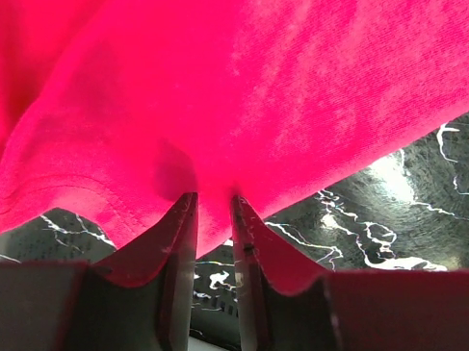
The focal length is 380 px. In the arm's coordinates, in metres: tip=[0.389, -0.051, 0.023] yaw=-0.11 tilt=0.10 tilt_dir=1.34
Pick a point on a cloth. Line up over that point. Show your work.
Cloth: pixel (107, 68)
Where the gripper would land: (214, 198)
Offset right in the picture ≈ -0.032 m
Offset up in the picture ≈ 0.059 m
Picture right, in the arm's axes = (cos(yaw), sin(yaw)) = (cos(-0.11), sin(-0.11)) = (0.994, -0.110)
Picture up, in the arm's axes = (-sin(yaw), cos(yaw)) = (0.110, 0.994)
Move = offset right * picture right + offset up * picture up = -0.032 * (0.994, -0.110) + 0.059 * (0.110, 0.994) = (-0.025, 0.062) m
New position = tip + move = (0.389, -0.051) + (-0.025, 0.062) = (0.364, 0.011) m
Length of the move = sqrt((-0.025)^2 + 0.062^2) = 0.067 m
Already lined up (within 0.02 m)? 0.067 >= 0.02, so no
